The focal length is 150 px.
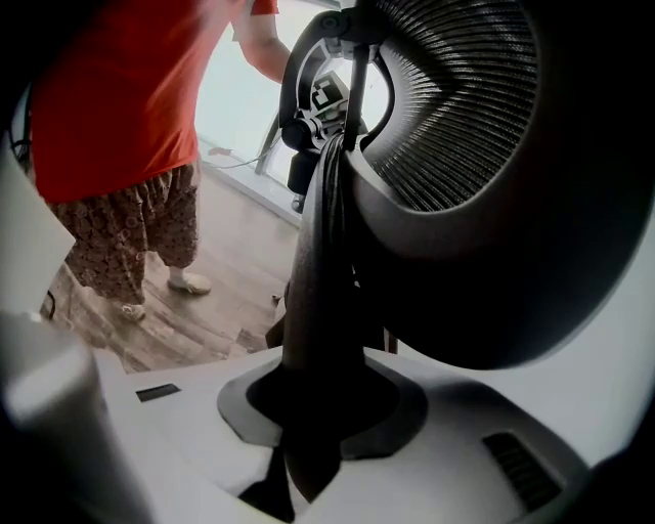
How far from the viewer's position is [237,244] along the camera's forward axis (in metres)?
1.088

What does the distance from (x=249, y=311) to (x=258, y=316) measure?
0.221ft

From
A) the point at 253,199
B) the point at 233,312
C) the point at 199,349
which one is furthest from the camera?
the point at 253,199

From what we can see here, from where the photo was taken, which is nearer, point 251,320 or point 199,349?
point 199,349

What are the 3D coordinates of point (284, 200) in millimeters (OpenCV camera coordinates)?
(-436, -617, 1438)

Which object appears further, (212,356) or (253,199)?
(253,199)

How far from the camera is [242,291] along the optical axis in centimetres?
93.4

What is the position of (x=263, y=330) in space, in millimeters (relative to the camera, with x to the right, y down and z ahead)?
(-407, 428, 888)

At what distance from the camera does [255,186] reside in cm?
132.9

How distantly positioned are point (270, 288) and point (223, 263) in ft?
1.226

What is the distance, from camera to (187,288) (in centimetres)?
74.0

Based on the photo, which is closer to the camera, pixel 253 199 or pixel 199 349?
pixel 199 349

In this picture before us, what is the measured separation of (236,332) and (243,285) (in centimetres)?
31.0

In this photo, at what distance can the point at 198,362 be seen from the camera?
1.909 feet

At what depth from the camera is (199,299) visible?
0.747 m

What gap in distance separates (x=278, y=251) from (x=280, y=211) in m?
0.419

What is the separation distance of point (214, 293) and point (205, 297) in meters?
0.062

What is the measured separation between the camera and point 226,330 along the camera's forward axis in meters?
0.760

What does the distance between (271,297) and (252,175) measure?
48.85 inches

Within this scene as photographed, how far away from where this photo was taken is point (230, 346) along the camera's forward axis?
73.0cm

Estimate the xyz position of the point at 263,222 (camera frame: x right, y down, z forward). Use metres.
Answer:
(-0.588, -0.362, 1.324)

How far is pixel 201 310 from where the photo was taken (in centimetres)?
72.6

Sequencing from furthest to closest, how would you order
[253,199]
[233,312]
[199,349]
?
1. [253,199]
2. [233,312]
3. [199,349]
